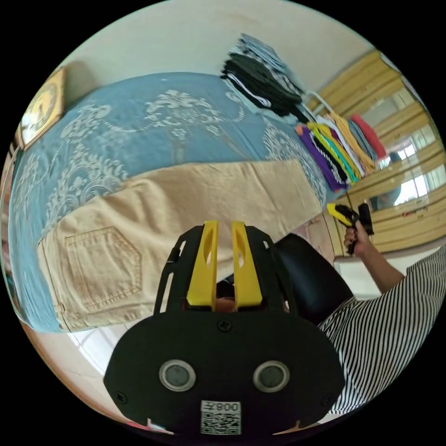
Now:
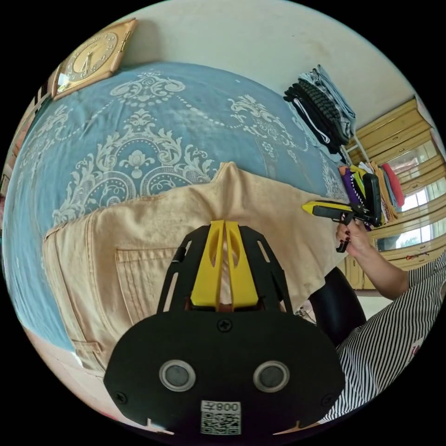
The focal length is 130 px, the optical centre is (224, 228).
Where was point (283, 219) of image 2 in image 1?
[183, 193]
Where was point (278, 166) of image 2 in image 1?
[189, 146]
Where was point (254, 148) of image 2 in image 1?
[162, 139]
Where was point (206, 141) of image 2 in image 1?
[119, 151]
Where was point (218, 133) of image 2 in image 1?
[130, 140]
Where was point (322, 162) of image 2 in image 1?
[266, 126]
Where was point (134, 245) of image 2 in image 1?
[73, 233]
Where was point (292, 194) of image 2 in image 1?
[199, 167]
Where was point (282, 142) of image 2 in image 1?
[200, 121]
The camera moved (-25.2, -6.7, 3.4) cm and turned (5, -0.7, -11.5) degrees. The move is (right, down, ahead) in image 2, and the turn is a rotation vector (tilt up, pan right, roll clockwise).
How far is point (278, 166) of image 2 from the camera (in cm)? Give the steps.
In image 1: (189, 146)
Lens distortion: too large to triangulate
Estimated depth ≈ 40.1 cm
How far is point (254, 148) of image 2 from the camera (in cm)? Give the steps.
In image 1: (162, 139)
Lens distortion: too large to triangulate
Estimated depth ≈ 37.3 cm
